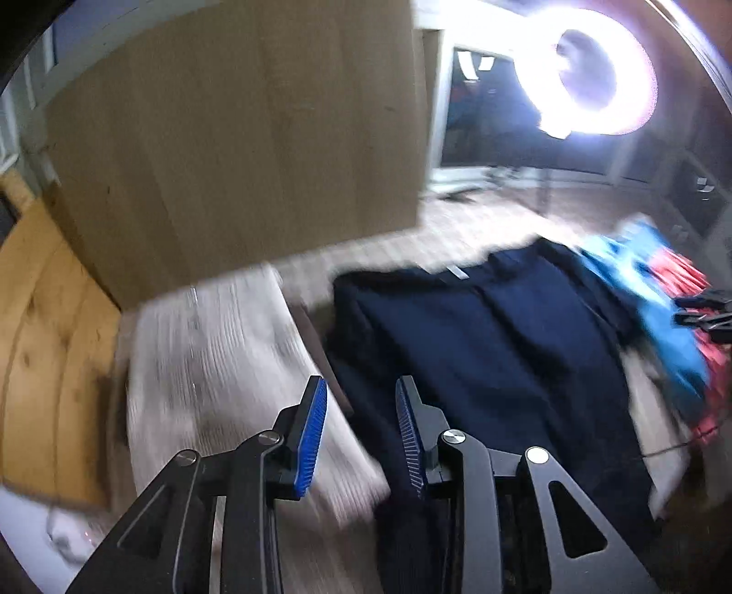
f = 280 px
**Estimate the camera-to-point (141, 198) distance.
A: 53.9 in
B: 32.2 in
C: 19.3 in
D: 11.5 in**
D

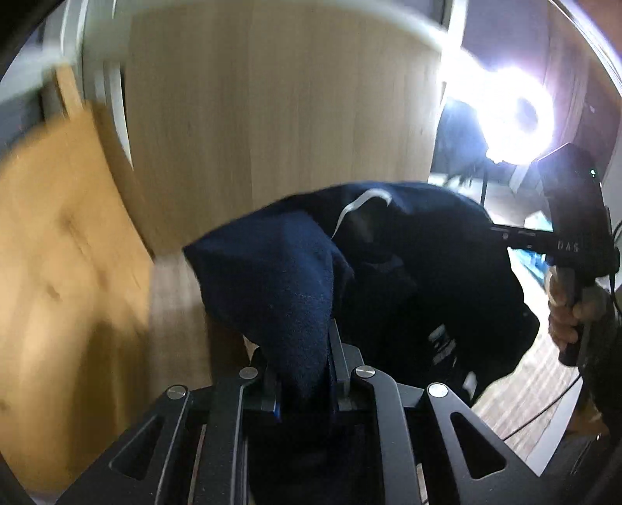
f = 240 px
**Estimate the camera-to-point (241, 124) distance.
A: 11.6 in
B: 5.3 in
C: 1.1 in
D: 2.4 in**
A

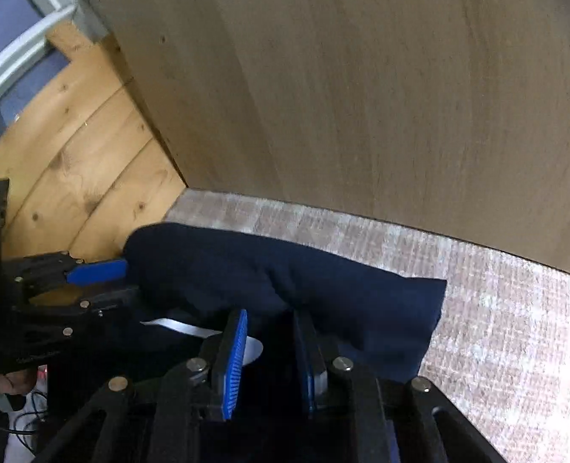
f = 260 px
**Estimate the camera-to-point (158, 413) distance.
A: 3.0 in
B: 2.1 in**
B

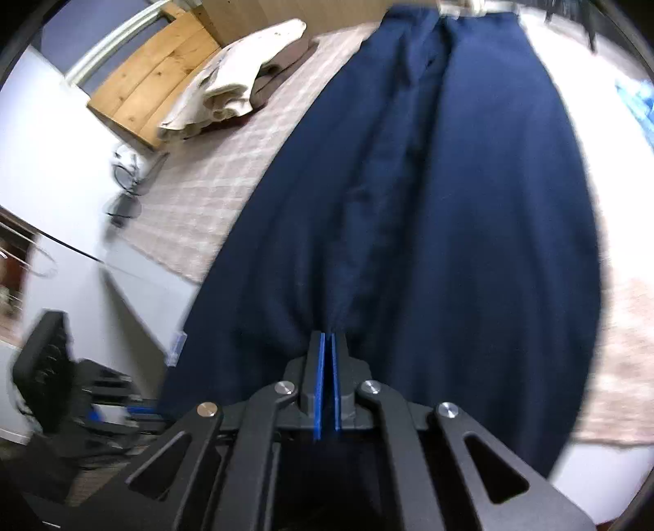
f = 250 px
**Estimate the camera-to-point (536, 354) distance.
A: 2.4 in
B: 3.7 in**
B

